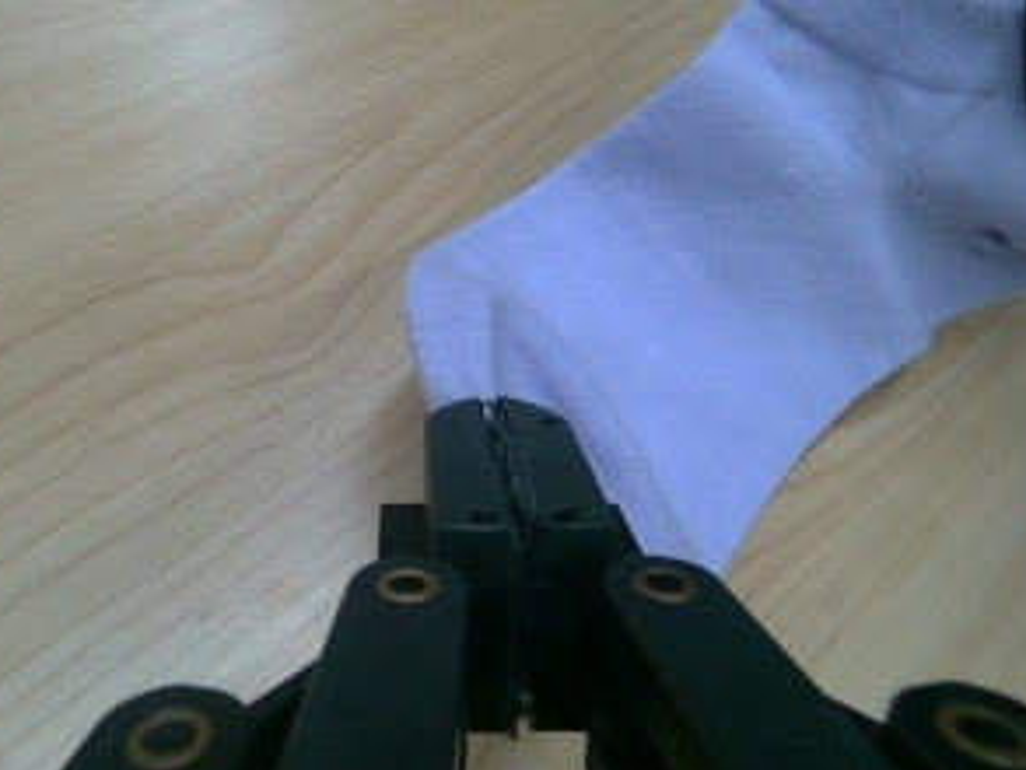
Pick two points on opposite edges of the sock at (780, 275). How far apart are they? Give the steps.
Real span ~ 8.3 cm
Edge pixels: (649, 103), (866, 386)
Apparent span = sqrt((866 - 649)**2 + (386 - 103)**2) = 357 px
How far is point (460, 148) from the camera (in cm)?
20.4
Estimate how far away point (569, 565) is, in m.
0.079
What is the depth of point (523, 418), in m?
0.102
